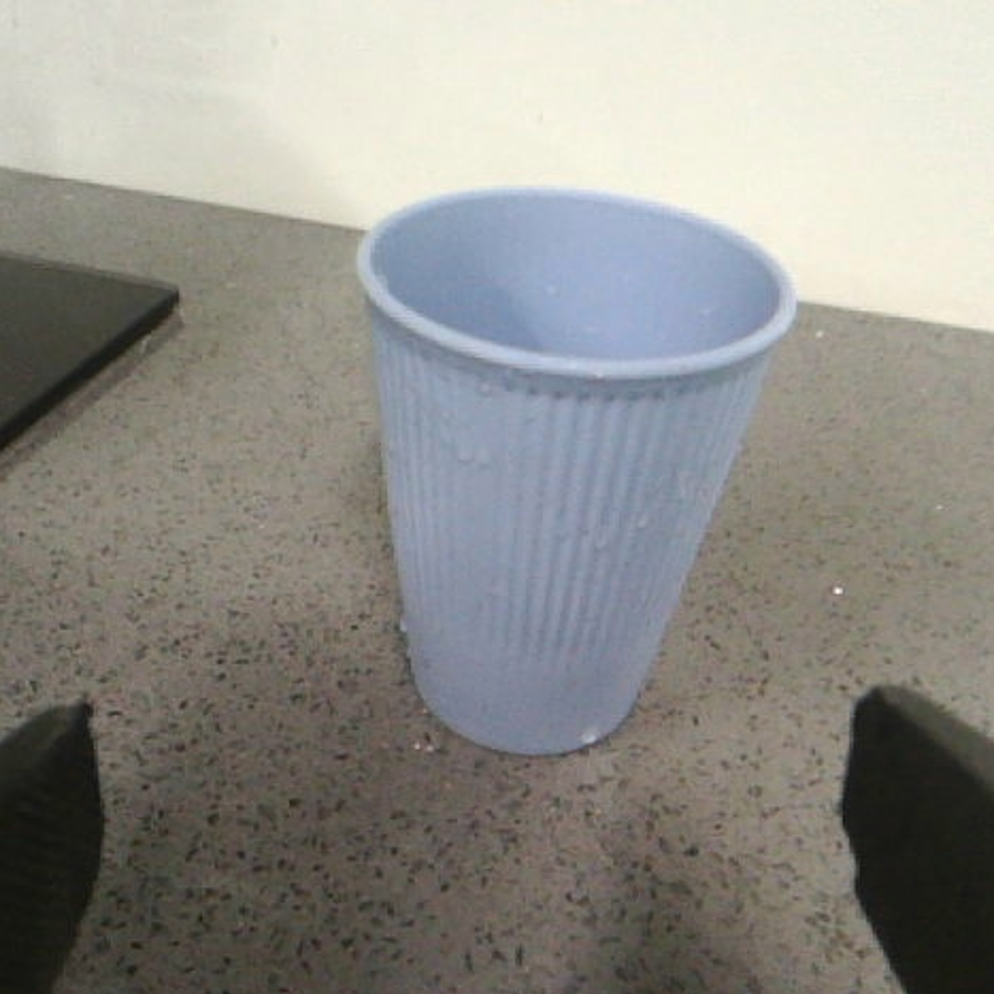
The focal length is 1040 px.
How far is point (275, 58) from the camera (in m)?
0.46
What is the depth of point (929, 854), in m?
0.09
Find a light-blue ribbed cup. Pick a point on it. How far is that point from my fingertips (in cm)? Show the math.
Where the fingertips would meet: pixel (489, 771), depth ≈ 11.7 cm
Light-blue ribbed cup: pixel (575, 341), depth ≈ 23.4 cm
Forward = object depth - fingertip depth = 23.4 - 11.7 = 11.7 cm
Right of the fingertips ≈ 2.0 cm
Down from the fingertips ≈ -6.5 cm
Straight-line distance = sqrt(forward^2 + right^2 + down^2) = sqrt(11.7^2 + 2.0^2 + (-6.5)^2) = 13.5 cm
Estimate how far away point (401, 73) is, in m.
0.45
